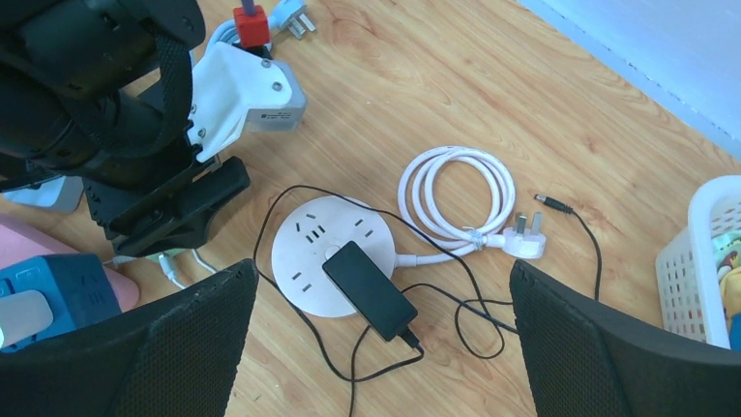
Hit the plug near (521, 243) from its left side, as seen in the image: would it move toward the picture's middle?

No.

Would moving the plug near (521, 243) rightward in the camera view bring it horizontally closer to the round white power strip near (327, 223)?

No.

